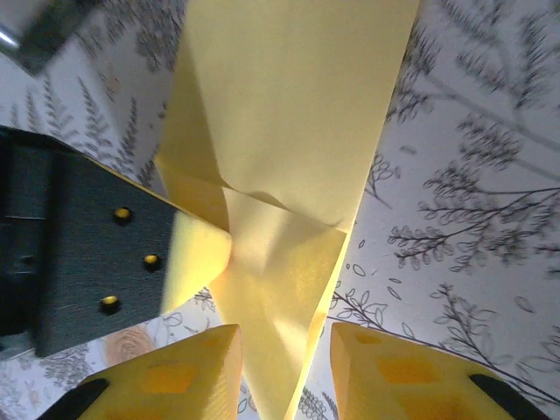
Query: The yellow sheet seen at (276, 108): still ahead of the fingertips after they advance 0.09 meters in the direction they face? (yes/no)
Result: No
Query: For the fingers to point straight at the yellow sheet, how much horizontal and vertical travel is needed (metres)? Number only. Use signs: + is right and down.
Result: [-0.003, -0.051]
